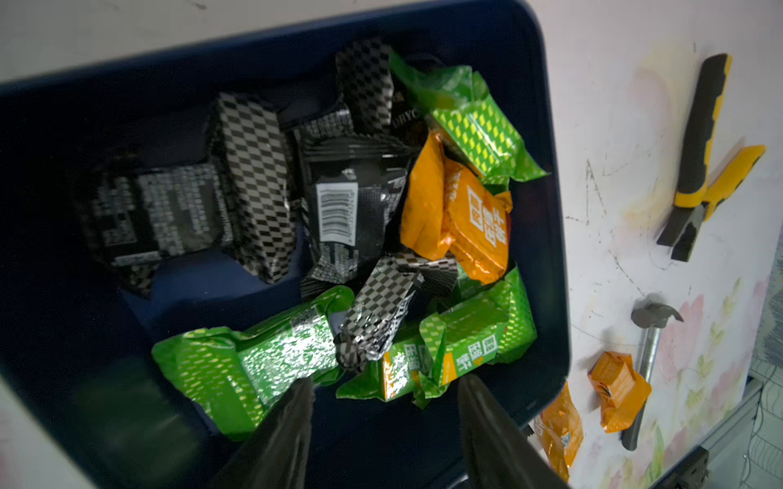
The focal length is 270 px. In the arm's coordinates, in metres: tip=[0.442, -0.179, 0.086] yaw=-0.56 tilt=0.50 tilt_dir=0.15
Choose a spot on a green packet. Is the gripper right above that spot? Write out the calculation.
Green packet: at (450, 92)
Spot straight below the gripper: (359, 348)
Error right in the picture: about 0.027 m
Error up in the picture: about 0.097 m
Picture right, in the arm's axes = (cos(yaw), sin(yaw)) = (cos(-0.56), sin(-0.56)) = (0.847, -0.531)
Picture up, in the arm's axes = (-sin(yaw), cos(yaw)) = (0.531, 0.847)
Move = error right * picture right + error up * picture up = 0.027 * (0.847, -0.531) + 0.097 * (0.531, 0.847) = (0.074, 0.068) m
New position = tip + move = (0.442, -0.179) + (0.074, 0.068) = (0.516, -0.111) m
Distance to move = sqrt(0.074^2 + 0.068^2) = 0.100 m
Lined up (within 0.02 m)? 0.100 >= 0.02, so no
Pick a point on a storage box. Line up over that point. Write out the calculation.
Storage box: at (82, 331)
Spot straight below the gripper: (359, 348)
Error right in the picture: about -0.090 m
Error up in the picture: about 0.024 m
Picture right, in the arm's axes = (cos(yaw), sin(yaw)) = (cos(-0.56), sin(-0.56)) = (0.847, -0.531)
Picture up, in the arm's axes = (-sin(yaw), cos(yaw)) = (0.531, 0.847)
Move = error right * picture right + error up * picture up = -0.090 * (0.847, -0.531) + 0.024 * (0.531, 0.847) = (-0.063, 0.068) m
New position = tip + move = (0.442, -0.179) + (-0.063, 0.068) = (0.379, -0.111) m
Distance to move = sqrt((-0.063)^2 + 0.068^2) = 0.093 m
Lined up before moving (within 0.02 m)? 0.093 >= 0.02, so no
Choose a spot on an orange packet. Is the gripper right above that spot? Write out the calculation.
Orange packet: at (624, 389)
Spot straight below the gripper: (359, 348)
Error right in the picture: about 0.279 m
Error up in the picture: about -0.115 m
Picture right, in the arm's axes = (cos(yaw), sin(yaw)) = (cos(-0.56), sin(-0.56)) = (0.847, -0.531)
Picture up, in the arm's axes = (-sin(yaw), cos(yaw)) = (0.531, 0.847)
Move = error right * picture right + error up * picture up = 0.279 * (0.847, -0.531) + (-0.115) * (0.531, 0.847) = (0.175, -0.246) m
New position = tip + move = (0.442, -0.179) + (0.175, -0.246) = (0.617, -0.425) m
Distance to move = sqrt(0.175^2 + (-0.246)^2) = 0.302 m
Lined up (within 0.02 m)? 0.302 >= 0.02, so no
